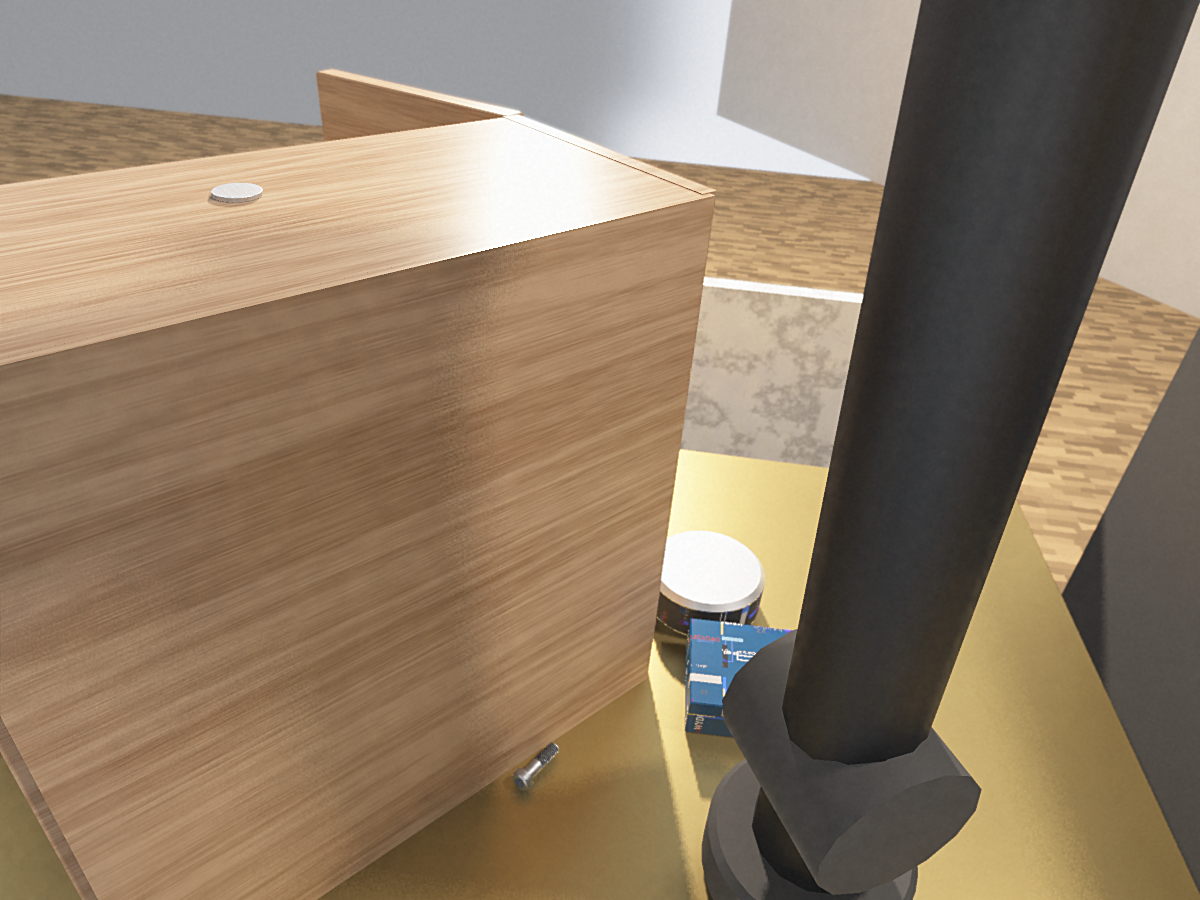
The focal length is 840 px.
Prompt: Range to the can at column 709, row 581? Reply in plain English.
Response: Its depth is about 23.5 in.

Prompt: Estimate the camera's range to the bolt at column 534, row 767. Reply in plain English.
Response: Close to 19.5 in.

Prompt: Estimate the camera's range to the point at column 334, row 459. Reply in plain English.
Response: Roughly 12.2 in from the viewpoint.

